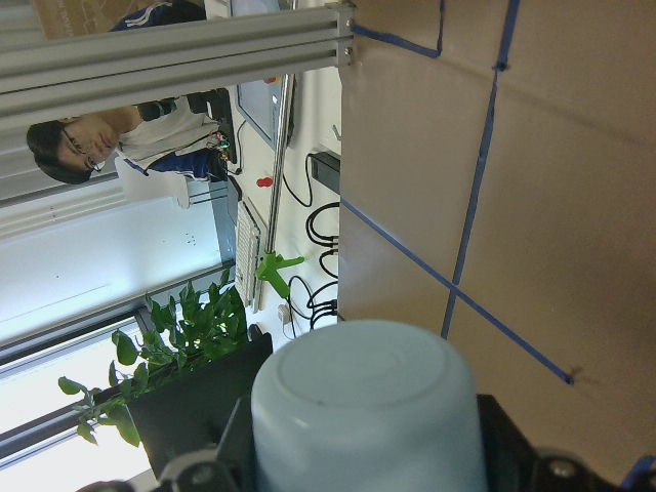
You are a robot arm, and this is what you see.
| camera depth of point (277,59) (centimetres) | 51.5 |
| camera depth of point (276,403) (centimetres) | 11.2 |
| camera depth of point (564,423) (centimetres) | 48.5 |
